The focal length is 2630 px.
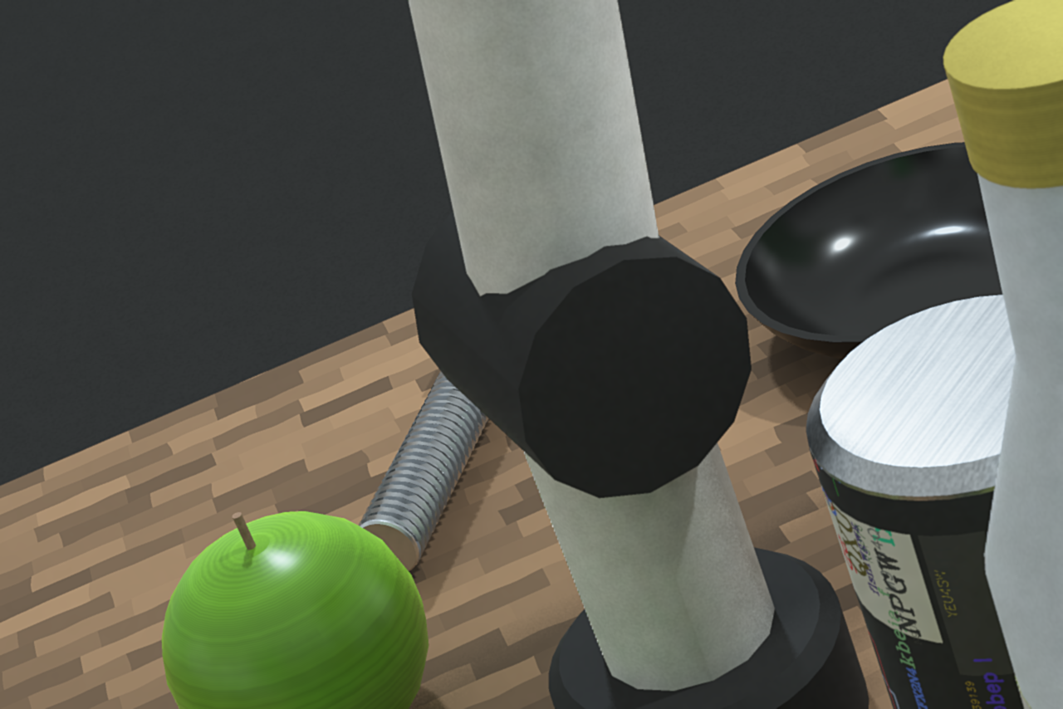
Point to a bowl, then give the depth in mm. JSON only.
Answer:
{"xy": [870, 251], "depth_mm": 806}

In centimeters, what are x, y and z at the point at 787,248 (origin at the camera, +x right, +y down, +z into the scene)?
(7.8, -3.2, 80.1)

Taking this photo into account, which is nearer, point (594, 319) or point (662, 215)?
point (594, 319)

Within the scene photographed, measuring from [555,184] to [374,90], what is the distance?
237.8 centimetres

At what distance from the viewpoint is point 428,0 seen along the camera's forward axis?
53.4 centimetres

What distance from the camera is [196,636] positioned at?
656 millimetres

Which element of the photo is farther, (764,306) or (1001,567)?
(764,306)

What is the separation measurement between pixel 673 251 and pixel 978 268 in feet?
0.804

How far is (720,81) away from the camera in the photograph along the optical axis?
8.672ft

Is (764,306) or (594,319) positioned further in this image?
(764,306)

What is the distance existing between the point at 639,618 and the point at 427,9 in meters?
0.152

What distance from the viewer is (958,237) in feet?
2.618

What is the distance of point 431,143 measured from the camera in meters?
2.739

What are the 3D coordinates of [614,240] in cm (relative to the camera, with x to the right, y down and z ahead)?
(1.7, -2.4, 55.4)

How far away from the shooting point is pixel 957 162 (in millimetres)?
805

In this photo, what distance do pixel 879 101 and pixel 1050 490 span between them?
211.5cm

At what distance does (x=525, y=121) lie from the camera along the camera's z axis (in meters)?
0.538

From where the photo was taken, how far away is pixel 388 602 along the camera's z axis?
661 millimetres
